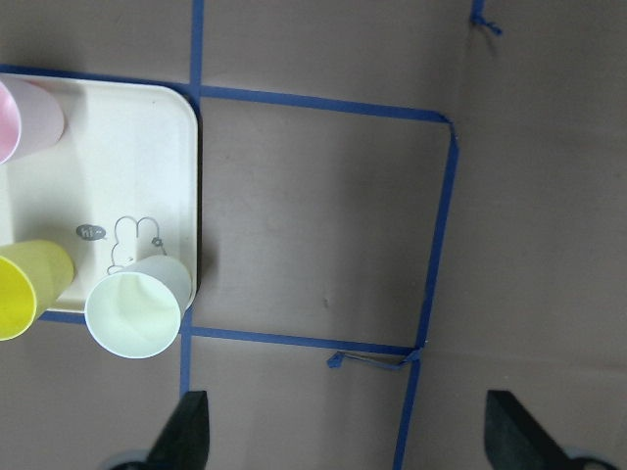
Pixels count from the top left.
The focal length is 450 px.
### Need depth of the spot at (259, 238) from the camera. Give it in m.
Around 0.444 meters.

### How far does the camera sit from the spot at (483, 59) in m?
Around 0.402 meters.

### Depth estimate for the spot at (355, 185), please. Give it in m.
Around 0.431 meters.

### Under 0.61 meters from the camera, the spot at (477, 257)?
Yep.

### Work out how far the spot at (433, 150) is from the camera's viewpoint. Give it in m.
Around 0.422 meters.

### Along the viewing direction, how far away is the spot at (69, 430) in m?
Around 0.494 meters.

### Please report the distance between the lens and the spot at (518, 208). Give it in m.
Around 0.437 meters.

### Tell me the distance between the spot at (477, 257) and the spot at (518, 208). Give it in m.
Around 0.061 meters.

